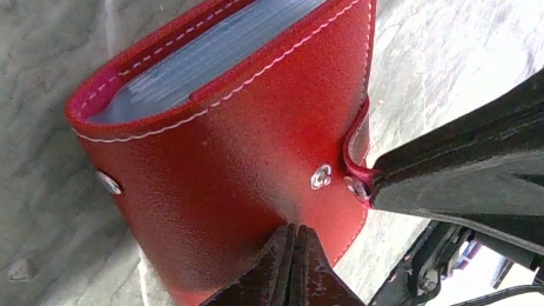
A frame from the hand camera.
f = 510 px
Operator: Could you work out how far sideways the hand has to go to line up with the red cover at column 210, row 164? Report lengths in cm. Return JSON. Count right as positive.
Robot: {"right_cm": -1.7}
